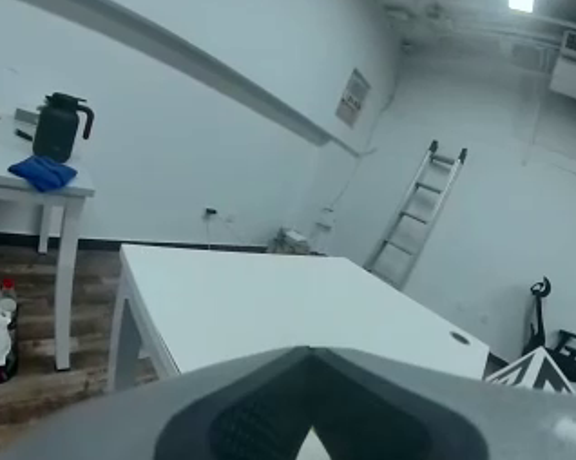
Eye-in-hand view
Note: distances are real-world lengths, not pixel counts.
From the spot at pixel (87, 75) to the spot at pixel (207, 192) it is 48 in.
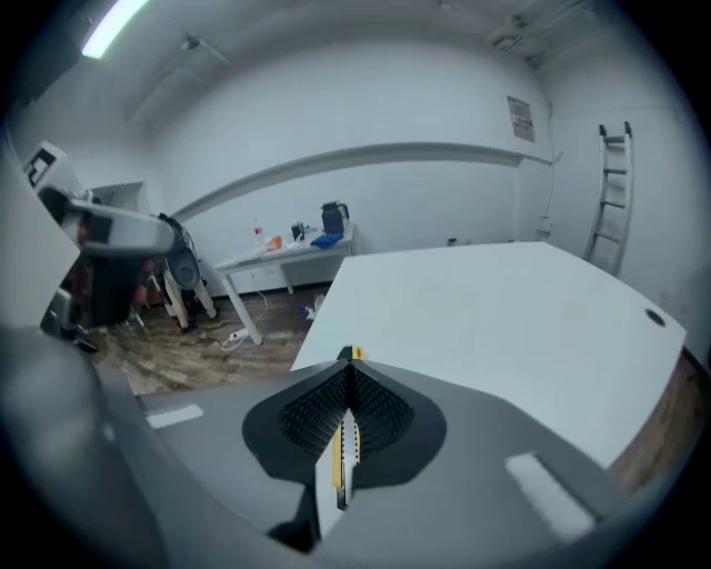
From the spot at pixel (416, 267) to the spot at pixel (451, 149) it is 77 in.
